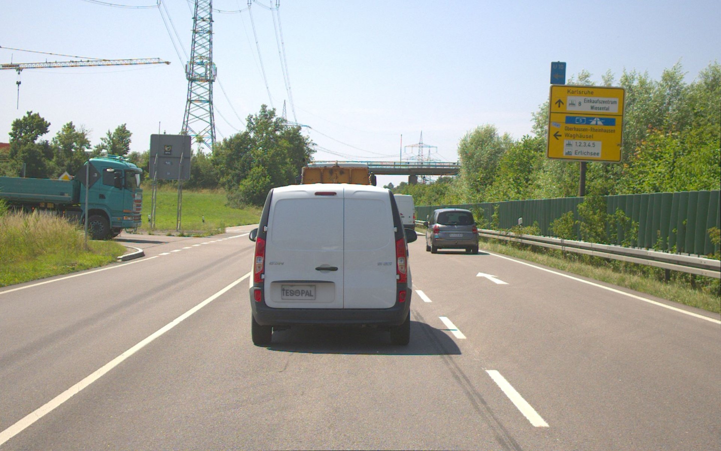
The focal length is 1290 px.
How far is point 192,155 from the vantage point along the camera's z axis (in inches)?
2877

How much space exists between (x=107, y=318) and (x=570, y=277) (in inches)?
560

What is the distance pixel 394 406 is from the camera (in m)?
9.98

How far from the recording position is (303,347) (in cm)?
1408

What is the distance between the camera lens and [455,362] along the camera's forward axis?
13017 millimetres

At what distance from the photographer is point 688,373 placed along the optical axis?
12.3 meters

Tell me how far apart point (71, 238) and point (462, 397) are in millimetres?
31338

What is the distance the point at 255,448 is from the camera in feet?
26.9

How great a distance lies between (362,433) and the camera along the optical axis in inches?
344

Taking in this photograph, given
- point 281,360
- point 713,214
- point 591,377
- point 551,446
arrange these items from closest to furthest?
point 551,446 → point 591,377 → point 281,360 → point 713,214

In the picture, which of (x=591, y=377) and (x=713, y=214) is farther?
(x=713, y=214)

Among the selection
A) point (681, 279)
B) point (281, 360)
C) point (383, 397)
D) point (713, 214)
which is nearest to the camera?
point (383, 397)

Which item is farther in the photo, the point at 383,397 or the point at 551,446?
the point at 383,397

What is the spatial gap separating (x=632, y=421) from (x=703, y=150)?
1148 inches

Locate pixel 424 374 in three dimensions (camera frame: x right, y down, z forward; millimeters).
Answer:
(608, 1406, 11849)

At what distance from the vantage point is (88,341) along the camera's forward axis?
14620 mm

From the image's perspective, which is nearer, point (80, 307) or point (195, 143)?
point (80, 307)

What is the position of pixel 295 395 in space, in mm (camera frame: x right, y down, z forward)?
(-518, 1424, 10602)

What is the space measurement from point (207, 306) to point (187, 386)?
28.9 ft

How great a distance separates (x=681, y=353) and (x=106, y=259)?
22554 mm

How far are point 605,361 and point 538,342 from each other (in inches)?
78.5

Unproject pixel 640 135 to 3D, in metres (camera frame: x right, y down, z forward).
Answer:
(9.81, -2.97, 44.79)

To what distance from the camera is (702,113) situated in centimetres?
4183
